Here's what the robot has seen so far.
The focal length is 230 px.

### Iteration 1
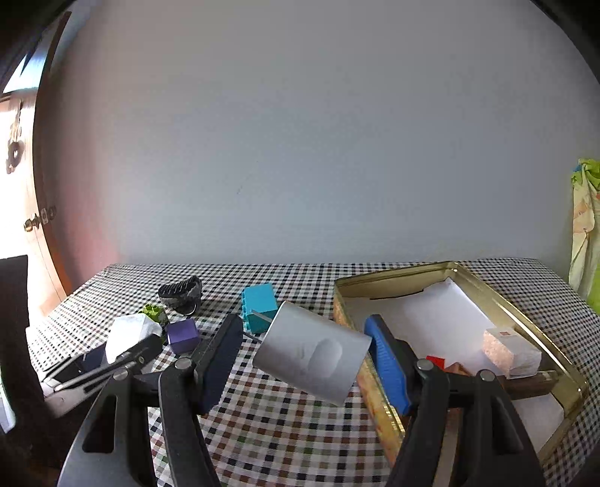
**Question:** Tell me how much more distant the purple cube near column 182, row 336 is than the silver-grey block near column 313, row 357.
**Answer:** Estimated 0.136 meters.


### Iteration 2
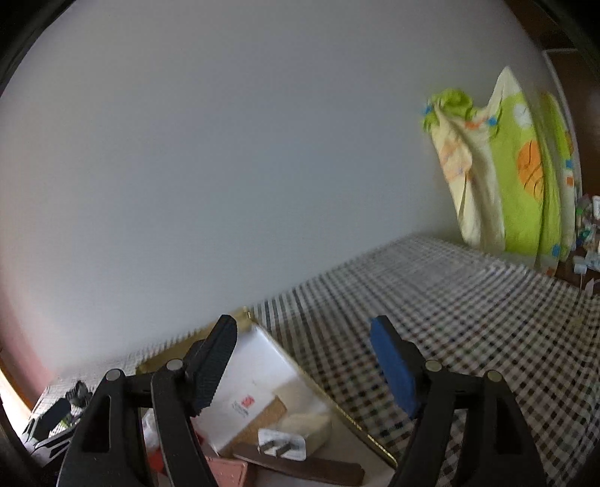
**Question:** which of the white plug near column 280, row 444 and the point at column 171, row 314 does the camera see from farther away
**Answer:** The farther one is the point at column 171, row 314.


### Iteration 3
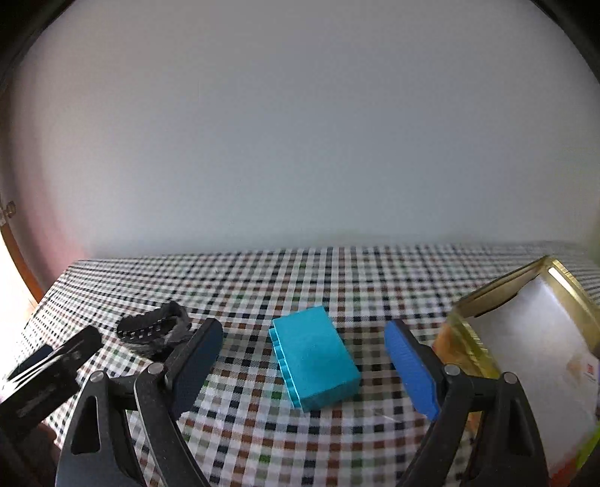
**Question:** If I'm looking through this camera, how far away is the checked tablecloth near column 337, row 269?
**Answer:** It's roughly 0.224 meters from the lens.

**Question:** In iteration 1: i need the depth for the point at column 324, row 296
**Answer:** The point at column 324, row 296 sits about 0.330 meters away.

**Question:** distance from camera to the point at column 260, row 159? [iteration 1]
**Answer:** About 0.377 meters from the camera.

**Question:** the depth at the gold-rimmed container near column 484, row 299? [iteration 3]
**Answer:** The camera is 0.118 meters from the gold-rimmed container near column 484, row 299.

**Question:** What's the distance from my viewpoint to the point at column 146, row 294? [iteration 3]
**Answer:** I'd estimate 0.208 meters.

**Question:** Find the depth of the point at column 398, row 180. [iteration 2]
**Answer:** That's 0.444 meters.

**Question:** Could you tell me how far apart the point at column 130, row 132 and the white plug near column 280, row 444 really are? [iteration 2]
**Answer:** I'd say 0.495 meters.

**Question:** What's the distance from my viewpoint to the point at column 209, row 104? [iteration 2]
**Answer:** Roughly 0.319 meters from the viewpoint.

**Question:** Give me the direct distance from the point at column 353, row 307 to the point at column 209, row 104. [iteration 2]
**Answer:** Estimated: 0.413 meters.

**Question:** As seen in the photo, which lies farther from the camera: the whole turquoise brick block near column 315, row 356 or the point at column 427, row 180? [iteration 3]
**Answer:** It would be the point at column 427, row 180.

